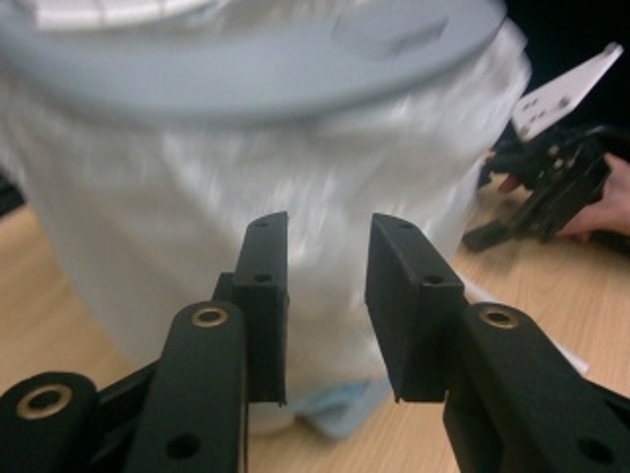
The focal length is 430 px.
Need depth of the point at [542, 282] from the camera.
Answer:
about 392 mm
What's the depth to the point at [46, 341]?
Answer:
about 321 mm
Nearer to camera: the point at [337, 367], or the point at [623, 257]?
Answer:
the point at [337, 367]
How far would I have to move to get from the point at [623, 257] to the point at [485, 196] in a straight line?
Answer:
about 136 mm
